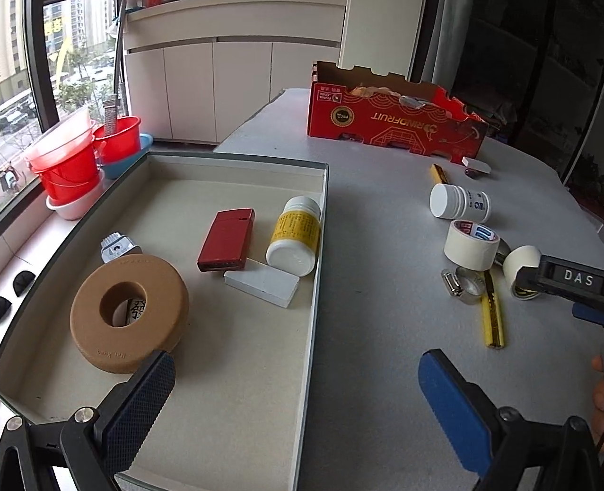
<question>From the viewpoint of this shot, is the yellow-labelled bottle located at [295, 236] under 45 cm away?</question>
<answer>Yes</answer>
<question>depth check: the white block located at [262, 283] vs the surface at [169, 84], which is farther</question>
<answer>The surface at [169, 84]</answer>
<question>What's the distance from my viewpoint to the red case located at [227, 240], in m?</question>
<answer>~0.212 m</answer>
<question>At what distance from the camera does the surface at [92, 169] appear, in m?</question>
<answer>~1.013 m</answer>
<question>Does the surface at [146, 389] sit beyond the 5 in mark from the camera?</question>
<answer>No</answer>
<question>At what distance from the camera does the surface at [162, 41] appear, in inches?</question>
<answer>~41.2 in</answer>
